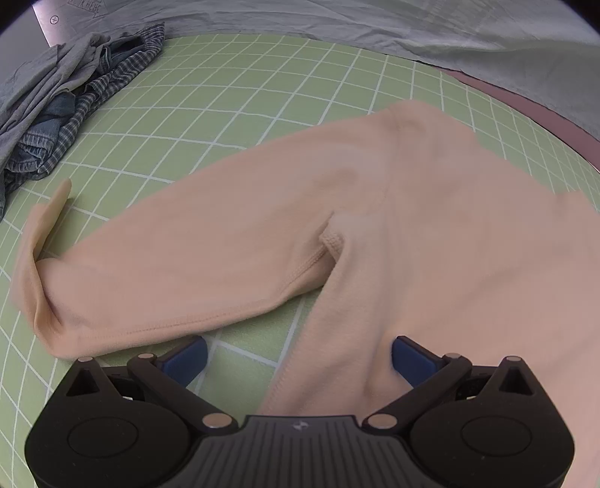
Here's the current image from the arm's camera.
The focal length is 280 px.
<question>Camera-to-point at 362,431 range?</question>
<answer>~2 inches.</answer>
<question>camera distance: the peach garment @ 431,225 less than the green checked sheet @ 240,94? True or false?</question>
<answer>True.</answer>
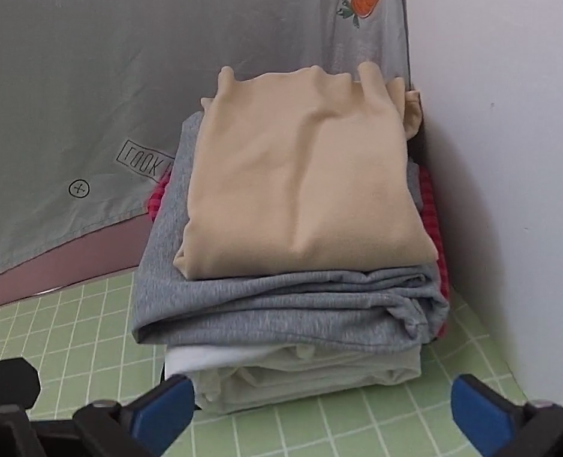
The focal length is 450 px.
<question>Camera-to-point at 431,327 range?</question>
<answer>~11 inches.</answer>
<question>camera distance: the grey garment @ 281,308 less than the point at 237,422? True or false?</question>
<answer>True.</answer>
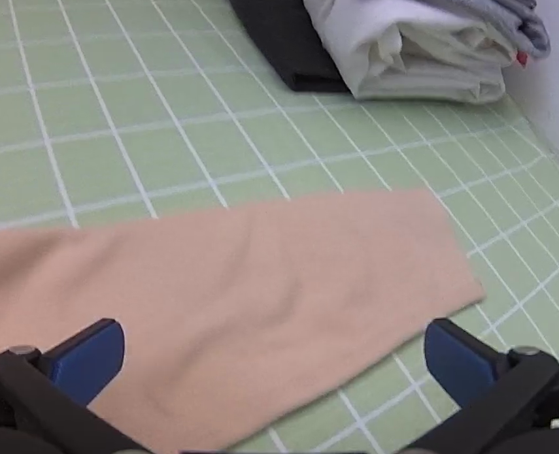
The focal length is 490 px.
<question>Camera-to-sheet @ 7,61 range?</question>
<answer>~10 inches.</answer>
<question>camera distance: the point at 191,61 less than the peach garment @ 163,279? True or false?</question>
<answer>False.</answer>
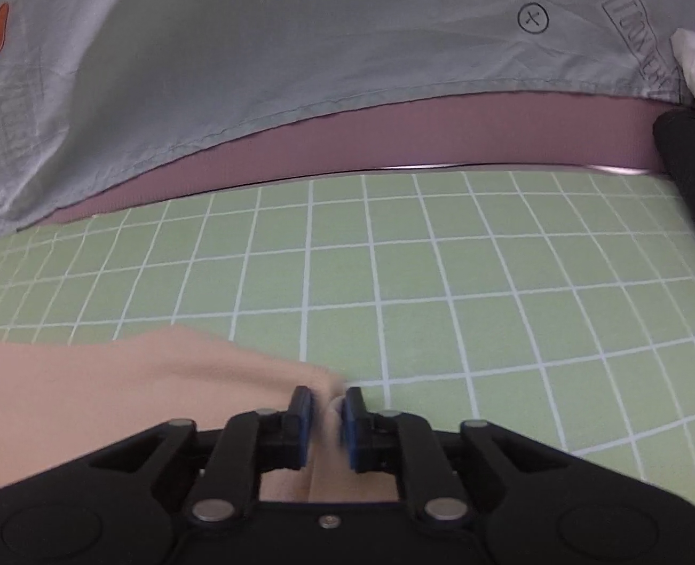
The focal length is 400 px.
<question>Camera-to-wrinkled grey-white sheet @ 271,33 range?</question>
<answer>~9 inches.</answer>
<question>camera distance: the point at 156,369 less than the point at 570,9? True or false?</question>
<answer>True.</answer>
